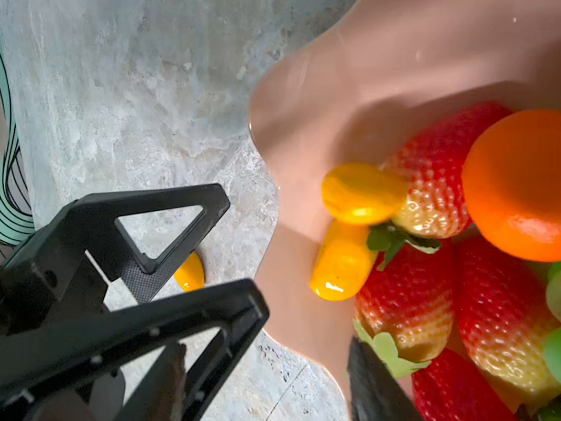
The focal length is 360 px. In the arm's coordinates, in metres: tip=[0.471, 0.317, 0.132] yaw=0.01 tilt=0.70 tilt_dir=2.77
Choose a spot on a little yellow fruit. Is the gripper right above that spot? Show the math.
Little yellow fruit: pixel (343, 265)
Where the gripper would land: (371, 252)
Error right in the picture ≈ -0.010 m
Error up in the picture ≈ -0.008 m
Picture right, in the arm's axes = (cos(yaw), sin(yaw)) = (cos(0.01), sin(0.01)) = (1.000, 0.010)
Picture up, in the arm's axes = (-sin(yaw), cos(yaw)) = (-0.010, 1.000)
Move = error right * picture right + error up * picture up = -0.010 * (1.000, 0.010) + (-0.008) * (-0.010, 1.000) = (-0.010, -0.008) m
New position = tip + move = (0.471, 0.317) + (-0.010, -0.008) = (0.461, 0.309) m
Distance to move = sqrt((-0.010)^2 + (-0.008)^2) = 0.013 m
Lined up (within 0.02 m)? 0.013 < 0.02, so yes
